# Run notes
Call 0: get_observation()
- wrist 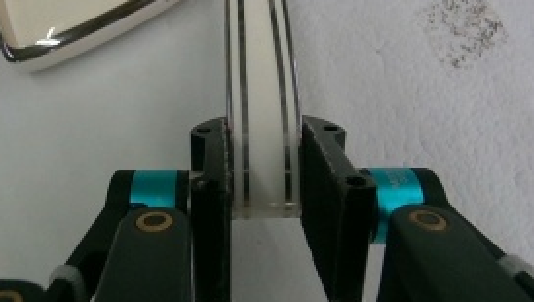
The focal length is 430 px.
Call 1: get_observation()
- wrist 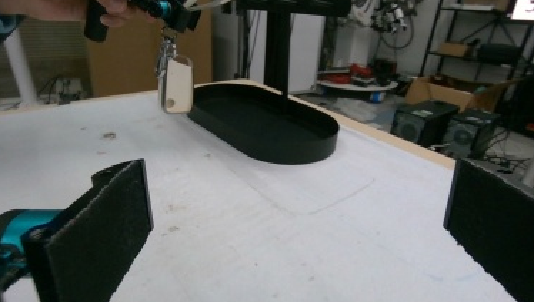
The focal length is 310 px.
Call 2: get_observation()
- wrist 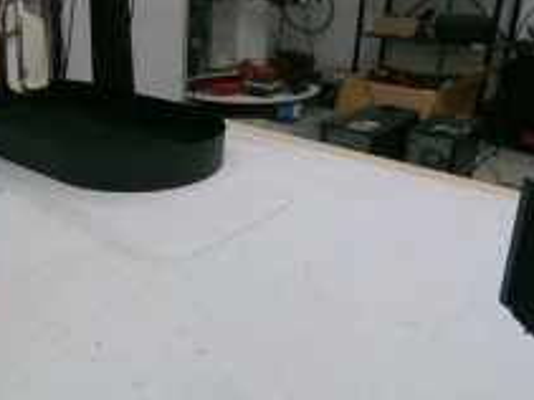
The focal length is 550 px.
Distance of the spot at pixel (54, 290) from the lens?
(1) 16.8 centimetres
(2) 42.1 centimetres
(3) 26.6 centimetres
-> (3) 26.6 centimetres
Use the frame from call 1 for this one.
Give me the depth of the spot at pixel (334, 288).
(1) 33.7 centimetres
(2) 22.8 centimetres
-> (2) 22.8 centimetres
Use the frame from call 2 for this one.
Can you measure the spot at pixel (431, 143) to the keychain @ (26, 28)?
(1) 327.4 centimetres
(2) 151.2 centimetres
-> (2) 151.2 centimetres
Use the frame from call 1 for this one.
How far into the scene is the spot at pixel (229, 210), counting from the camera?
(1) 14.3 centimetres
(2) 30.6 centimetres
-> (2) 30.6 centimetres
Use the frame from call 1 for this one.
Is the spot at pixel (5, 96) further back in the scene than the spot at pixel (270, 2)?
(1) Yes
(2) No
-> (1) Yes
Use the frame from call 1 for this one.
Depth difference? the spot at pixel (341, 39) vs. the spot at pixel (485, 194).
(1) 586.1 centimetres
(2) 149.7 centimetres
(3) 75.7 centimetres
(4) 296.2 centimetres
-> (4) 296.2 centimetres
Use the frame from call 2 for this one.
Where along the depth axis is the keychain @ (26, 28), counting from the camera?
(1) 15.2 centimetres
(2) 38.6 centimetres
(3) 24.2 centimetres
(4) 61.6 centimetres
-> (2) 38.6 centimetres
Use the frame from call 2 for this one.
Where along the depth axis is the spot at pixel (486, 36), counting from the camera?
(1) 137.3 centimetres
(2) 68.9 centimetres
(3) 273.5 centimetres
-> (3) 273.5 centimetres
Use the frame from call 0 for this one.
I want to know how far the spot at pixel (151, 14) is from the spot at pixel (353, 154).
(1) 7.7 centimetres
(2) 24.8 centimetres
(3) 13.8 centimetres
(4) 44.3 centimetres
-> (1) 7.7 centimetres
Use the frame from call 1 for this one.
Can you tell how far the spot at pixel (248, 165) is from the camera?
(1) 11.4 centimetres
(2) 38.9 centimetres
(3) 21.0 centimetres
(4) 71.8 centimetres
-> (2) 38.9 centimetres
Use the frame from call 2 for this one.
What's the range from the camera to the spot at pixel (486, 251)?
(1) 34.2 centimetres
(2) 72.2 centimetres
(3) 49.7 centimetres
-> (1) 34.2 centimetres
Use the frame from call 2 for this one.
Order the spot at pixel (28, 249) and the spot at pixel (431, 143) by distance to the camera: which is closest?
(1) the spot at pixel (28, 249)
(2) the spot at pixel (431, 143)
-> (1) the spot at pixel (28, 249)
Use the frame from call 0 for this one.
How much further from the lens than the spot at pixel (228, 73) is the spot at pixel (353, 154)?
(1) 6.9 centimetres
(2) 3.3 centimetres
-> (2) 3.3 centimetres
